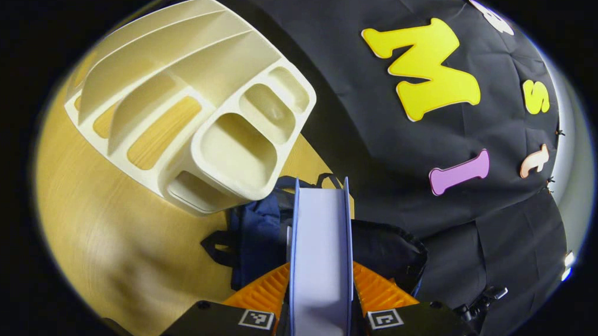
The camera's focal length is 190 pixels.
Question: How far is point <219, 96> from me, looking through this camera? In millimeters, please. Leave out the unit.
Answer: 302

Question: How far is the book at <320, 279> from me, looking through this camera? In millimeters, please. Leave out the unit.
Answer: 87

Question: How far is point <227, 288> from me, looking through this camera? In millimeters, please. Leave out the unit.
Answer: 210

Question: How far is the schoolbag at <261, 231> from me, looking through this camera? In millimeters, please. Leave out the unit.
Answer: 290

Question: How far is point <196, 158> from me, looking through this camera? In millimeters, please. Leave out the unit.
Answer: 141

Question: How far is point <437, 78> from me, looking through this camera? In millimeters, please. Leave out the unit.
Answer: 354

